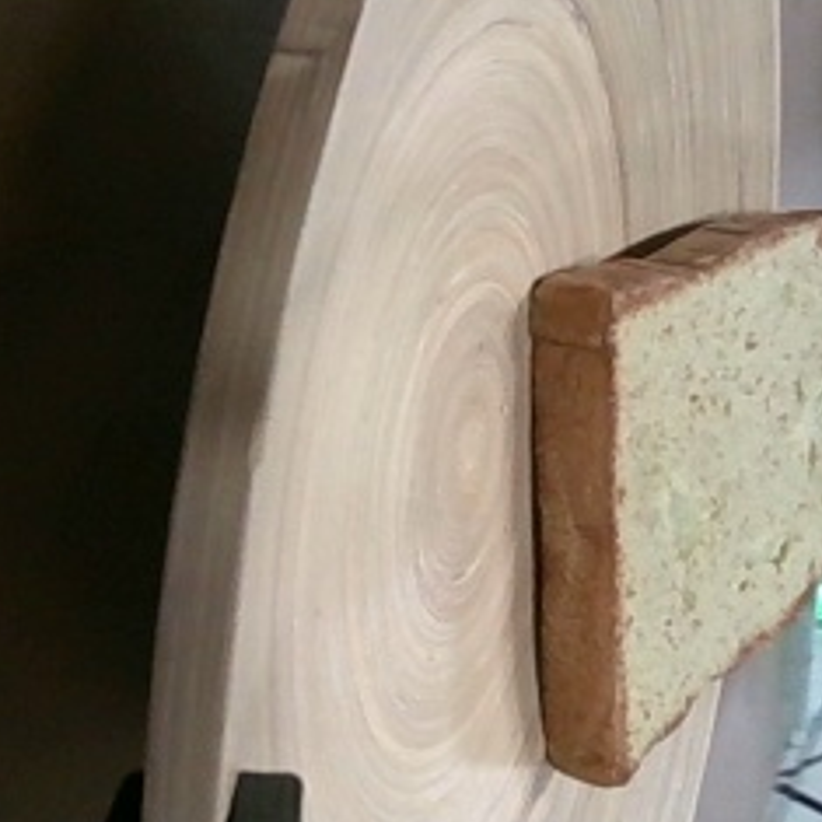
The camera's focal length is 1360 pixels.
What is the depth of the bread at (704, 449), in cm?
32.4
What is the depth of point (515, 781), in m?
0.293
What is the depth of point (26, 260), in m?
0.184
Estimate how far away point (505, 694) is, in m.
0.285
